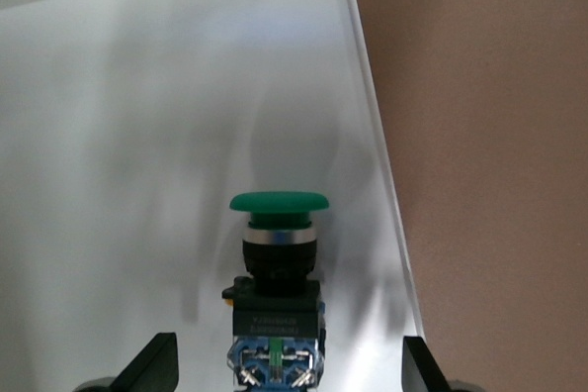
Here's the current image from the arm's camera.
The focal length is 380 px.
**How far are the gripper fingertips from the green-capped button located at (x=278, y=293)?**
Approximately 0.028 m.

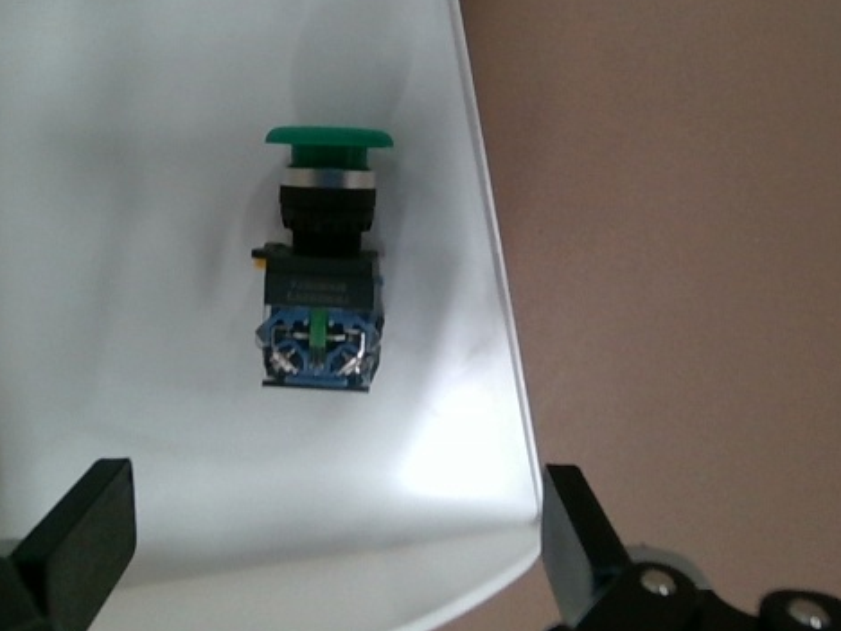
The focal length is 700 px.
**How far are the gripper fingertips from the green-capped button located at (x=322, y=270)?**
Approximately 0.066 m.

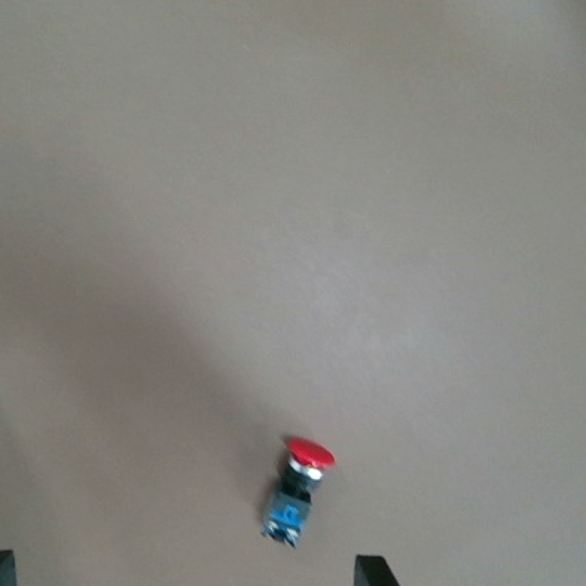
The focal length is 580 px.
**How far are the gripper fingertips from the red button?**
Approximately 0.294 m.

